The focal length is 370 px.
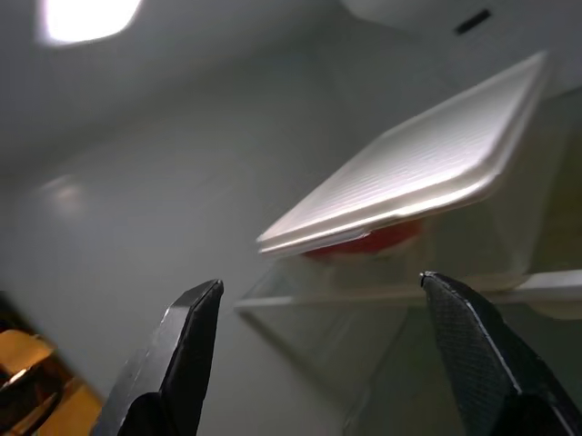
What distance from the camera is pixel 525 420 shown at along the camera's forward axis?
0.218 ft

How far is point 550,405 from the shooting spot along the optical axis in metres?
0.063

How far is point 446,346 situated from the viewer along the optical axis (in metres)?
0.095

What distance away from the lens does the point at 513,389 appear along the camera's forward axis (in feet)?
0.216

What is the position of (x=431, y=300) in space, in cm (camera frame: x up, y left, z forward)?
(-2.4, -4.1, 10.5)

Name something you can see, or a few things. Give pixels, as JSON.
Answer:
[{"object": "container", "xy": [408, 185]}]

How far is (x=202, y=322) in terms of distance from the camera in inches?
3.59

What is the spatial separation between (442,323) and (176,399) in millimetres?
69

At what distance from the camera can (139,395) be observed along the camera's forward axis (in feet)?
0.210

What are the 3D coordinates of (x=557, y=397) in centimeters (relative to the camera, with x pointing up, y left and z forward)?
(-3.2, -4.8, 6.5)

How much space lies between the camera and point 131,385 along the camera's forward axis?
6.6 centimetres

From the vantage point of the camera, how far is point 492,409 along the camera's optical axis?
71 millimetres
